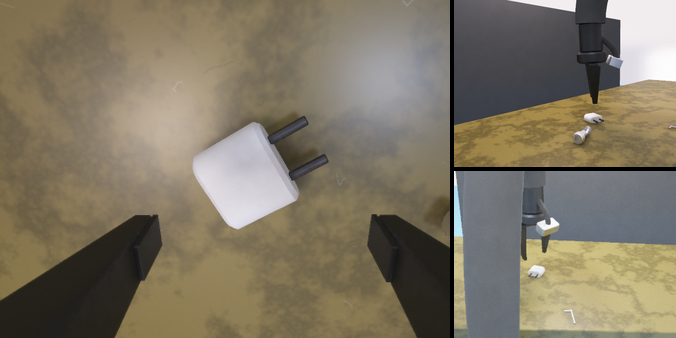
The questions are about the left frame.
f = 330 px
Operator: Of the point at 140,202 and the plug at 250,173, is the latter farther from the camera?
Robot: No.
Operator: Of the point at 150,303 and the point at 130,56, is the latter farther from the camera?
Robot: No.
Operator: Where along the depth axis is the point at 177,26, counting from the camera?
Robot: About 14.5 centimetres.
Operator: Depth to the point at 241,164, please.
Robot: About 13.9 centimetres.
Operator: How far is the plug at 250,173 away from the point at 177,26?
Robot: About 6.9 centimetres.
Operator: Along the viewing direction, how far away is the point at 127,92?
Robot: About 15.7 centimetres.
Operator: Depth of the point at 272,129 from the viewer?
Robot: About 15.2 centimetres.
